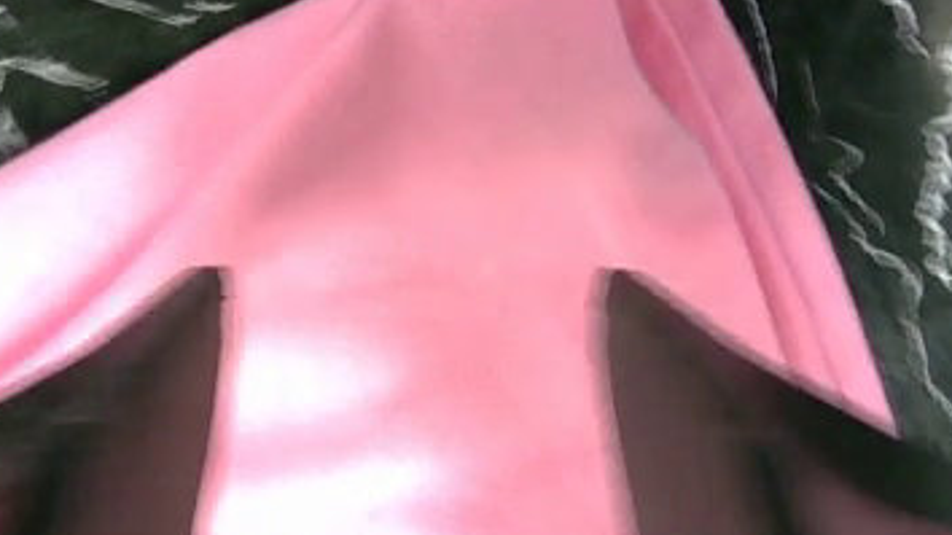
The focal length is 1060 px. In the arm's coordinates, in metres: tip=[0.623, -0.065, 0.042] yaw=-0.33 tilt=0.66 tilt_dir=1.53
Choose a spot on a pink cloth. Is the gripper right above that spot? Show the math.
Pink cloth: pixel (415, 159)
Where the gripper would land: (431, 258)
Gap right in the picture ≈ -0.001 m
Gap up in the picture ≈ 0.016 m
Picture right, in the arm's axes = (cos(yaw), sin(yaw)) = (cos(-0.33), sin(-0.33)) = (0.946, -0.324)
Picture up, in the arm's axes = (-sin(yaw), cos(yaw)) = (0.324, 0.946)
Move = gap right · picture right + gap up · picture up = -0.001 · (0.946, -0.324) + 0.016 · (0.324, 0.946) = (0.004, 0.015) m
Target = tip + move = (0.623, -0.065) + (0.004, 0.015) = (0.627, -0.050) m
Distance to move = √(0.004² + 0.015²) = 0.016 m
Lined up (within 0.02 m)? 0.016 < 0.02, so yes
